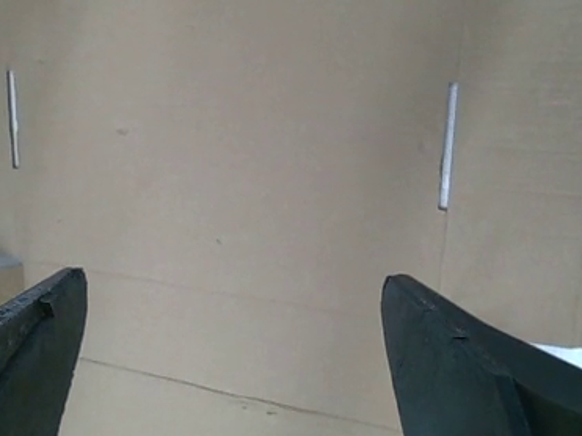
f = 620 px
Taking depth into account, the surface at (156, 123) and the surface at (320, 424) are 19.1 centimetres apart.
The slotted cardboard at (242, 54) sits 31.0 centimetres from the camera.
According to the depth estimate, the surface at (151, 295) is 36.1 centimetres from the camera.
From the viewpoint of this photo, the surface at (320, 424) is 34.8 centimetres away.
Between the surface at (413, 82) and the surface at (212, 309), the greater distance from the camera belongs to the surface at (212, 309).
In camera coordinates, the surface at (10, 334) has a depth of 9.7 centimetres.
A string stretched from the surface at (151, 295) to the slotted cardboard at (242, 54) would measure 15.1 centimetres.
